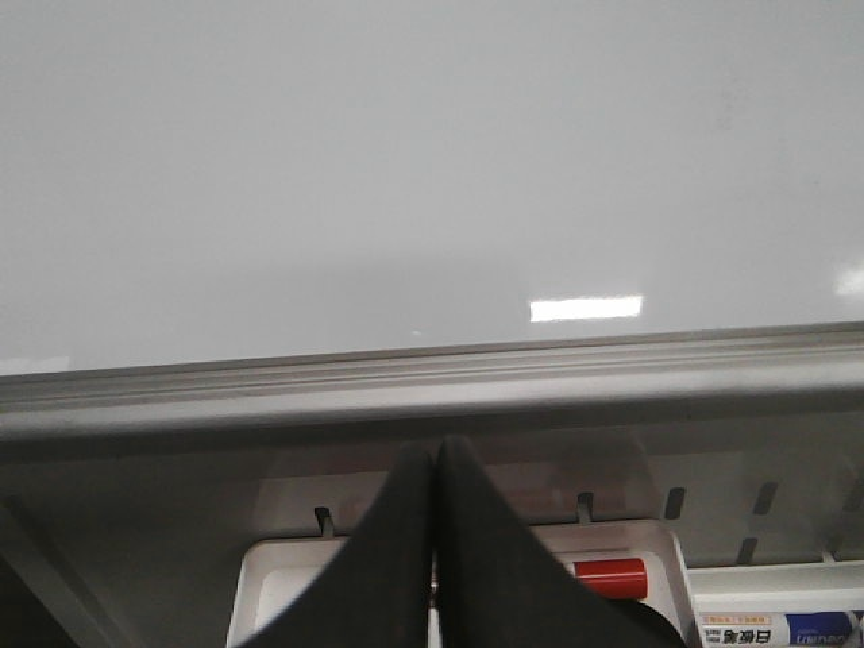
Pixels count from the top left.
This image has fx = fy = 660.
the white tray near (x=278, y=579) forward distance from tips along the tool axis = 15.3 cm
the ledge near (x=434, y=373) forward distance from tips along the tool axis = 8.2 cm
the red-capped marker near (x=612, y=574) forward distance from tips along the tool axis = 14.3 cm
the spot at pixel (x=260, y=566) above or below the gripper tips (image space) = below
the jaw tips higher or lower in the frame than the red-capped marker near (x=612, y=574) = higher
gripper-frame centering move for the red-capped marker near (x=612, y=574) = 8.2 cm right, 15.0 cm down
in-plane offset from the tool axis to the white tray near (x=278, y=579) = 7.4 cm left, 16.0 cm down
